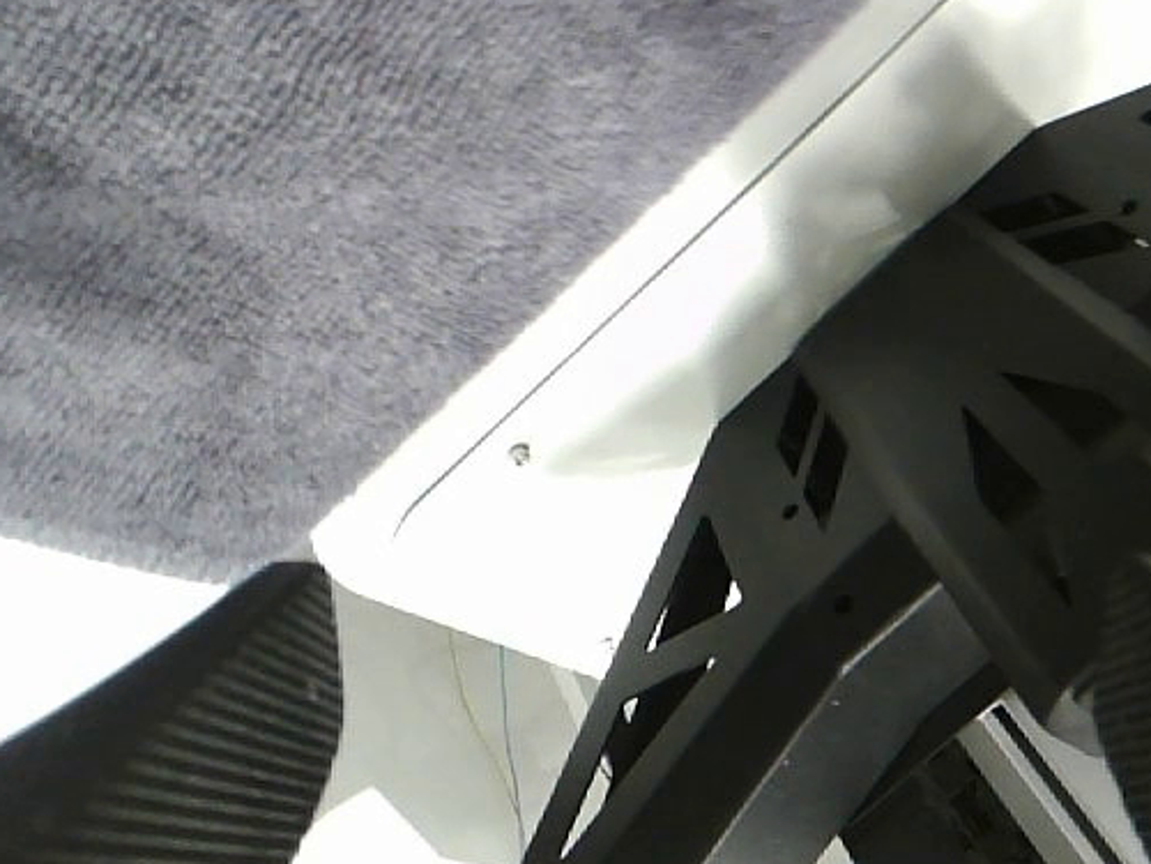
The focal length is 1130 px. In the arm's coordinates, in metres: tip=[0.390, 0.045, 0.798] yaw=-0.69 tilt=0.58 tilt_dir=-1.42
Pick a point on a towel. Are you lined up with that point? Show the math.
Towel: at (337, 139)
Where the gripper would land: (518, 280)
Error right in the image ~ -0.020 m
Error up in the image ~ 0.030 m
Image right, in the arm's axes = (cos(yaw), sin(yaw)) = (cos(-0.69), sin(-0.69)) = (0.771, -0.637)
Image up, in the arm's axes = (-sin(yaw), cos(yaw)) = (0.637, 0.771)
Move = error right * image right + error up * image up = -0.020 * (0.771, -0.637) + 0.030 * (0.637, 0.771) = (0.004, 0.036) m
Goal = tip + move = (0.390, 0.045) + (0.004, 0.036) = (0.394, 0.081) m
Distance to move = sqrt(0.004**2 + 0.036**2) = 0.036 m
Lined up (within 0.02 m)? 0.036 >= 0.02, so no
